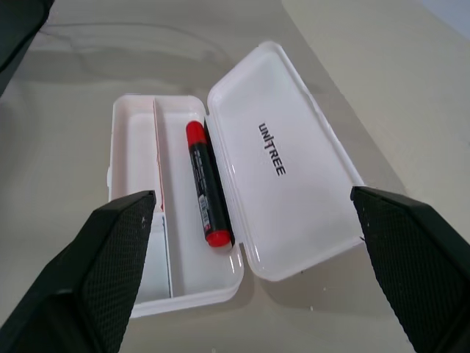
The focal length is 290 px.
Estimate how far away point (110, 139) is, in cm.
26.8
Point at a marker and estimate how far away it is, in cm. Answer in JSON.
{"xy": [214, 223], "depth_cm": 21.0}
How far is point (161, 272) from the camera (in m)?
0.196
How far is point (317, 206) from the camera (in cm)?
18.3
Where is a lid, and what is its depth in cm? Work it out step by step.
Pixel: (288, 172)
Endpoints: (223, 188), (333, 132)
Size in pixels = √((333 − 223)² + (188 − 132)²) = 123 px
Physical size ≈ 9.3 cm
Distance = focal length × physical size / size in pixels = 290 × 9.3 / 123 = 21.9 cm
